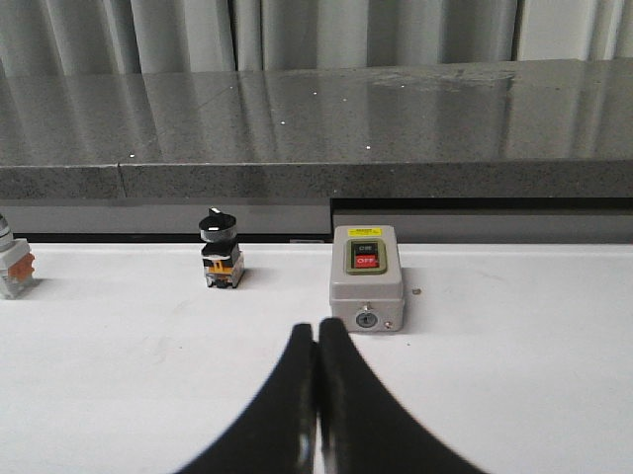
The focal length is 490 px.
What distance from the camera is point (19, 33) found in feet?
3.637

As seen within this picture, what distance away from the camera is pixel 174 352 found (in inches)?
15.31

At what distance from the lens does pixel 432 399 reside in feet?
1.090

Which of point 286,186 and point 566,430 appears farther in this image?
point 286,186

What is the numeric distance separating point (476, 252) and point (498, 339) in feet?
0.455

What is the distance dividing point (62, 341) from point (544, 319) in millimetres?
397

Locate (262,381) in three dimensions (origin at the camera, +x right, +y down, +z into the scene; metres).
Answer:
(-0.037, 0.114, 0.357)

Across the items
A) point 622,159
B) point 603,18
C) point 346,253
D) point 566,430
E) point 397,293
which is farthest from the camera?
point 603,18

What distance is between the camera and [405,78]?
0.900 metres

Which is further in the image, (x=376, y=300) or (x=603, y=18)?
(x=603, y=18)

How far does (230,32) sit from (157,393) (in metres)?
0.885

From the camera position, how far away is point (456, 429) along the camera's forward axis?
12.22 inches

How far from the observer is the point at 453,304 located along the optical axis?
42.7 cm

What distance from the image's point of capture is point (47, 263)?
525mm

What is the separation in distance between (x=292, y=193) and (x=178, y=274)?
0.142 metres

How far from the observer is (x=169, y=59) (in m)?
1.107

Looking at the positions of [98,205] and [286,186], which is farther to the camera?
[98,205]

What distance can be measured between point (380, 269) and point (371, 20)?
2.624 ft

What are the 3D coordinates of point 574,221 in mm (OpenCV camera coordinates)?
(266, -4, 502)

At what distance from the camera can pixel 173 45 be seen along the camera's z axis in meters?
1.098

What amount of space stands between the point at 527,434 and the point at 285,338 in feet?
0.609

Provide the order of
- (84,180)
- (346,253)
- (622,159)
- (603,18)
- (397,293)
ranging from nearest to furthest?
(397,293)
(346,253)
(622,159)
(84,180)
(603,18)

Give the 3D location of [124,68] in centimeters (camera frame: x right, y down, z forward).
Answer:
(-42.6, -35.4, 110.4)
